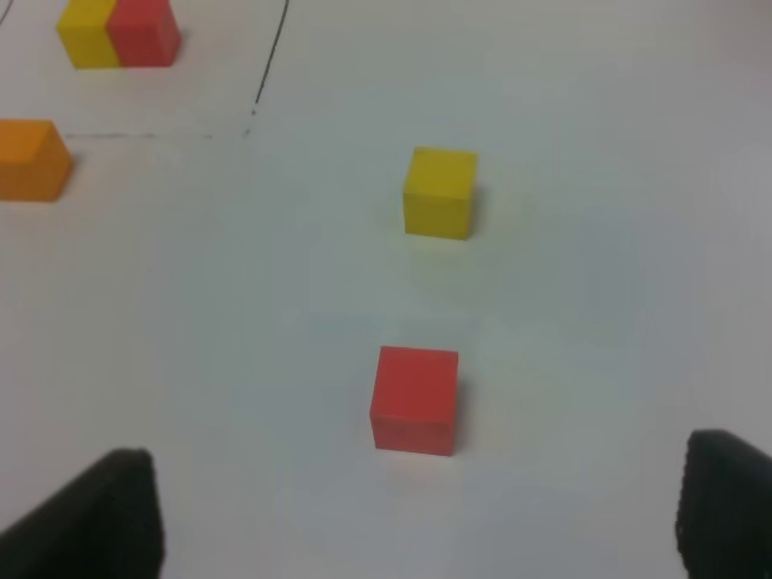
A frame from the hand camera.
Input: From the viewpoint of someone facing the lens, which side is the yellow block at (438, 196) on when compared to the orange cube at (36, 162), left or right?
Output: Left
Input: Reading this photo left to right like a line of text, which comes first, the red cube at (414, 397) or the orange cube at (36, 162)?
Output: The orange cube
